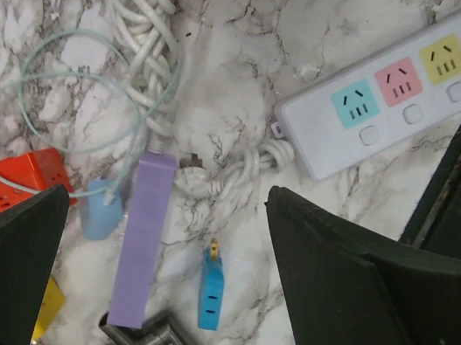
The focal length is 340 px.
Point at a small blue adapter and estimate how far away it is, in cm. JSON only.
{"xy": [209, 293], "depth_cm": 28.3}
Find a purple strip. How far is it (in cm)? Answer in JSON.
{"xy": [142, 237], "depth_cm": 28.2}
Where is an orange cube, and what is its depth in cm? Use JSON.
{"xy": [15, 179], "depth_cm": 27.9}
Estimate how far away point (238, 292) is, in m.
0.35
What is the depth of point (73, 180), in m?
0.34
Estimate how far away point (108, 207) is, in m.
0.30
